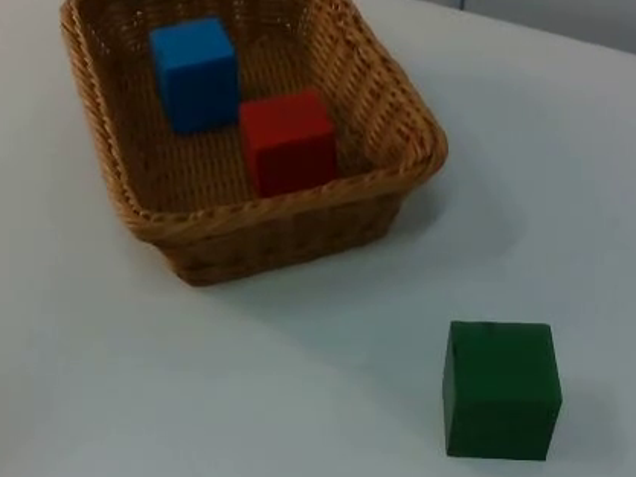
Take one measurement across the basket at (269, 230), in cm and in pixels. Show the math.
Real span ~ 19.7 cm
Edge pixels: (97, 152), (397, 63)
Apparent span = sqrt((397 - 97)**2 + (152 - 63)**2) = 313 px
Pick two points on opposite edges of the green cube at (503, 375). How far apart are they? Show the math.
Real span ~ 6.7 cm
Edge pixels: (500, 457), (505, 323)
Apparent span = sqrt((505 - 500)**2 + (457 - 323)**2) = 134 px
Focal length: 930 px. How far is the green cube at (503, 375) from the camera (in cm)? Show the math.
Distance = focal length * real span / apparent span = 930 * 6.7 / 134 = 46.5 cm
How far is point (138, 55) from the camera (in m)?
0.70
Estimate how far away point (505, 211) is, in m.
0.59
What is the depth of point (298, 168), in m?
0.56
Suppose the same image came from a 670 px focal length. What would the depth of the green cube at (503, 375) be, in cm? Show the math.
Distance = focal length * real span / apparent span = 670 * 6.7 / 134 = 33.5 cm
